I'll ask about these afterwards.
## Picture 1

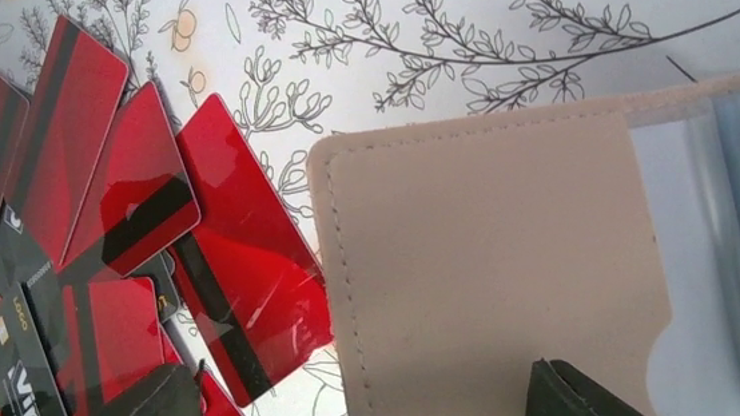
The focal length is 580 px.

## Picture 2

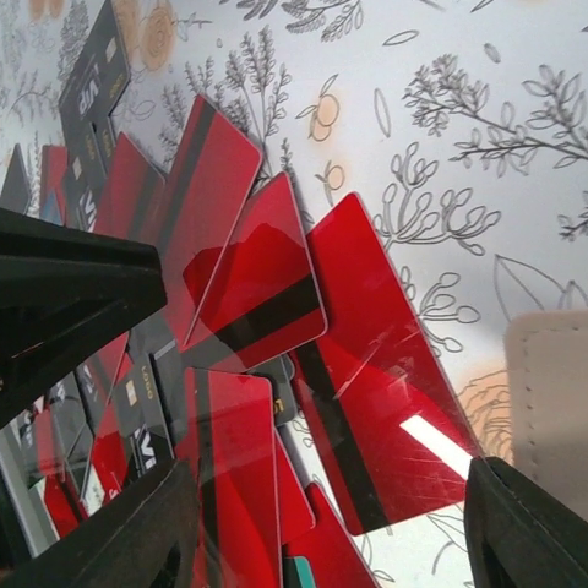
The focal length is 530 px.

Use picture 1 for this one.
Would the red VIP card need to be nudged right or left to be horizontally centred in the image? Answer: Right
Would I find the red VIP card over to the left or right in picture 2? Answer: Right
